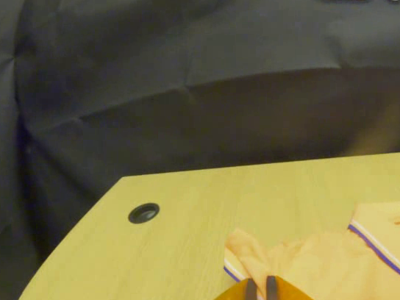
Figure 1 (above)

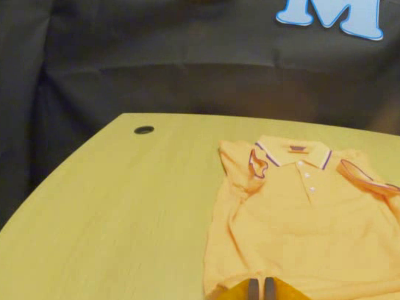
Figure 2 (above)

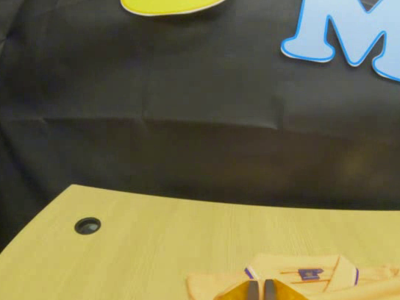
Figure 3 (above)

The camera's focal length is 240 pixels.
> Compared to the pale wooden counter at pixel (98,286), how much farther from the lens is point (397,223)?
~11.9 centimeters
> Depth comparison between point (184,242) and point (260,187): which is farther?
point (260,187)
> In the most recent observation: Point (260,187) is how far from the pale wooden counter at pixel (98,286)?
~44.1 centimeters
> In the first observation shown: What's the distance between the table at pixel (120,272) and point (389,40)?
~66.3 centimeters
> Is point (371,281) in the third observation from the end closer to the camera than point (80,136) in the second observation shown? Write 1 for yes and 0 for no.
1
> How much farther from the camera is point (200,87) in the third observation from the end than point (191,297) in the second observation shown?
28.1 centimeters
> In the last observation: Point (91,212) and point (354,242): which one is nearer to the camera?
point (354,242)
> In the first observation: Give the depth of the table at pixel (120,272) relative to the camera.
~26.2 centimeters
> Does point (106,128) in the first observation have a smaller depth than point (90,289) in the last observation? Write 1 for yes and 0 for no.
0
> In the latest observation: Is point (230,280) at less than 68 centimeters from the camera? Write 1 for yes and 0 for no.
1
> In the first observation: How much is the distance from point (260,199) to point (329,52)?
~35.4 centimeters
